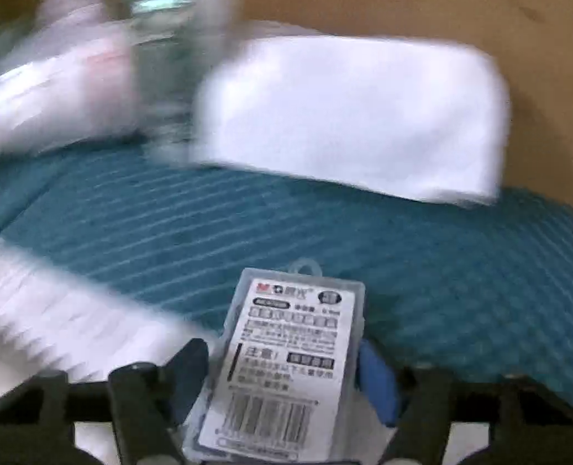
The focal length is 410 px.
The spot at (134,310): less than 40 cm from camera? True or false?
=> True.
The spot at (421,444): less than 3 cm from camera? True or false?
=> False.
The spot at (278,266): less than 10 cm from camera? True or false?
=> False.
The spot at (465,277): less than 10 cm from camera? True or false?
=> False.
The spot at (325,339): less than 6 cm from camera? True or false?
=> False.
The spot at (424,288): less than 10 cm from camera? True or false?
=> False.
